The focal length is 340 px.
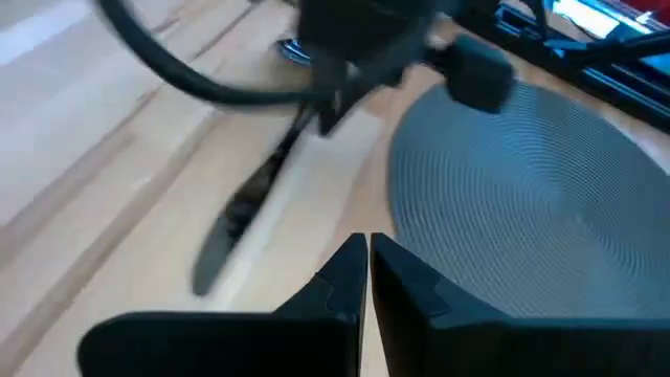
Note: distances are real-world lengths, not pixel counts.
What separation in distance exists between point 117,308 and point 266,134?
154mm

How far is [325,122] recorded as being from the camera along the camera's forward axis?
258 millimetres

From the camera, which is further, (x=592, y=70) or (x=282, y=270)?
(x=592, y=70)

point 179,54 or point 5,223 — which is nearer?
point 5,223

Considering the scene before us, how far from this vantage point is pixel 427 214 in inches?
10.74

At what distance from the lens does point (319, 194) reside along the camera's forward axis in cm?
25.7

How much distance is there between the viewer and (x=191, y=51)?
0.297m

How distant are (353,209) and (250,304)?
0.325ft

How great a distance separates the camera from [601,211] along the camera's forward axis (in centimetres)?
32.7

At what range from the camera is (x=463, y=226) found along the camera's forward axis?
0.276 meters

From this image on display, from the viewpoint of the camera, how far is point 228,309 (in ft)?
0.662

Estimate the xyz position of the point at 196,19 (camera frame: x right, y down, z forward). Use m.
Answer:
(-0.135, -0.165, 0.320)

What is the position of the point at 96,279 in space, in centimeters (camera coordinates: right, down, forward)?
(-13.8, 5.0, 19.2)

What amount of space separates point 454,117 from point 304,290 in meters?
0.314

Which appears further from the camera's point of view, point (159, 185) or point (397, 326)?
point (159, 185)

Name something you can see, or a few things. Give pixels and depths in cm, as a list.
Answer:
- placemat (534, 199): 31.2 cm
- dark utensil (251, 204): 23.9 cm

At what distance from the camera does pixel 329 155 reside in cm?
27.7

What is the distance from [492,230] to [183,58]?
0.301 meters
